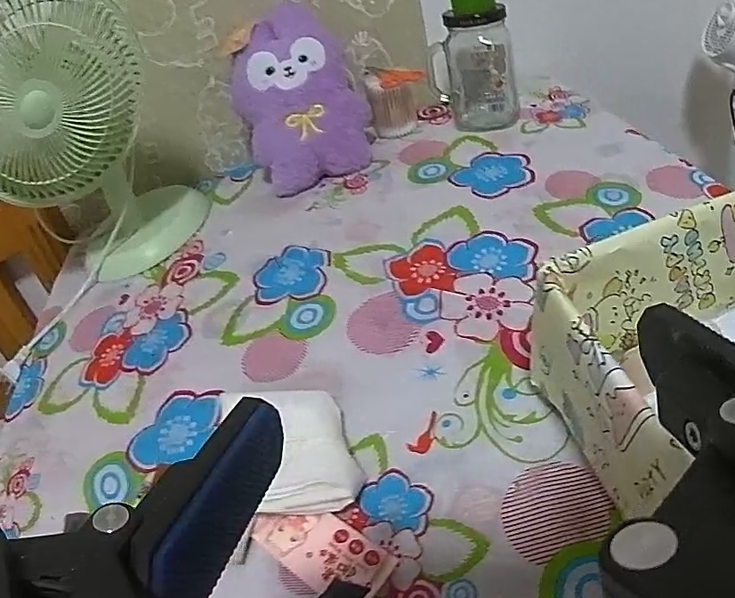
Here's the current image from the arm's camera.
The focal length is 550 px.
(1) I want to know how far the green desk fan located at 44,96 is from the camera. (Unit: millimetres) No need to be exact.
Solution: 398 millimetres
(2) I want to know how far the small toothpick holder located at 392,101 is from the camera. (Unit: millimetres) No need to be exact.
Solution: 619 millimetres
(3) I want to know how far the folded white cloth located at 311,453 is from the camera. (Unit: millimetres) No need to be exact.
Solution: 289 millimetres
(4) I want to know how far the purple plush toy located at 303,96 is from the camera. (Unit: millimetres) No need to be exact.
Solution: 562 millimetres
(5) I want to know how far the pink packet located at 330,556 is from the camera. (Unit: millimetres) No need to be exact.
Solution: 261 millimetres
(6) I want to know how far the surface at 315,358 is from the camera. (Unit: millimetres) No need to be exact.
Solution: 392 millimetres
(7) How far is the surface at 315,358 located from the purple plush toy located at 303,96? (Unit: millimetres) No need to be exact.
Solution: 309 millimetres
